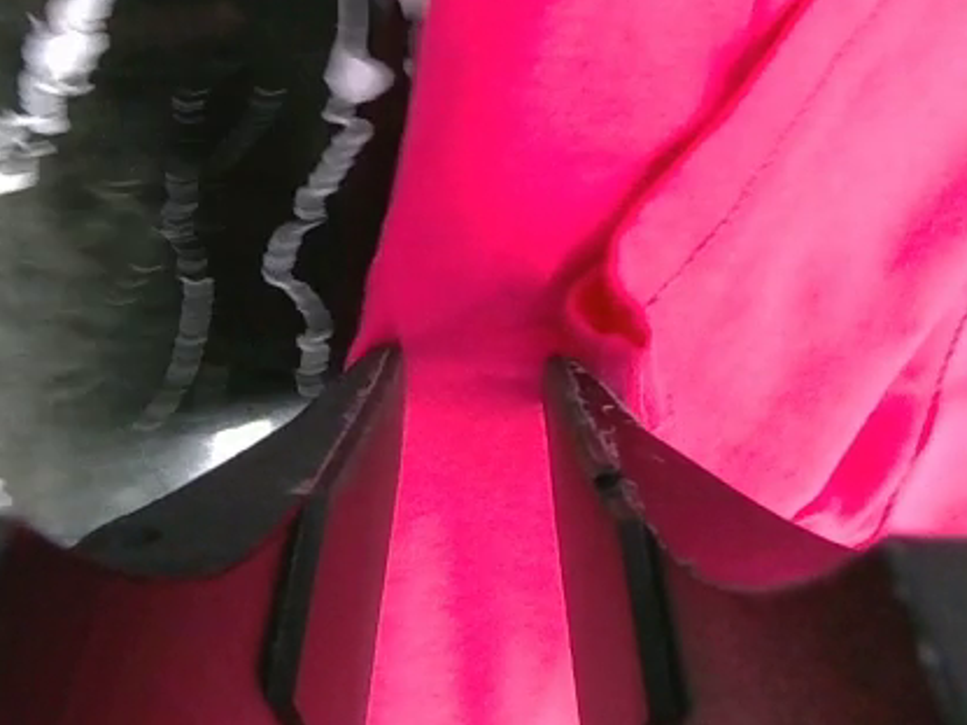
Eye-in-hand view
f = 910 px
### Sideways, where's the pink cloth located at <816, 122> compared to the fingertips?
Right: 0.062 m.

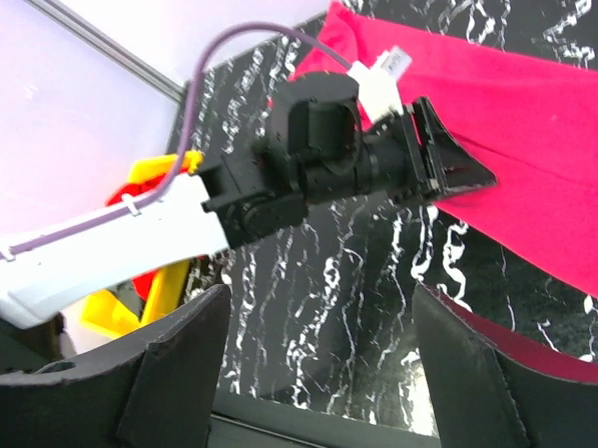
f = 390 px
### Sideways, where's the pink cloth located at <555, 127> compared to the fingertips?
Right: 0.255 m.

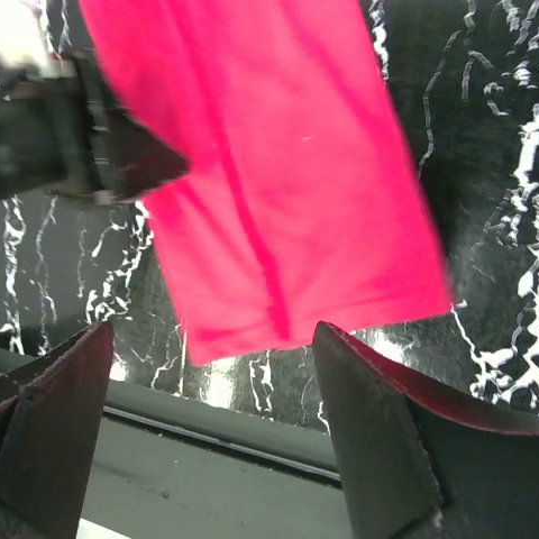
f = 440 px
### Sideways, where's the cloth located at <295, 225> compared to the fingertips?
Right: 0.064 m.

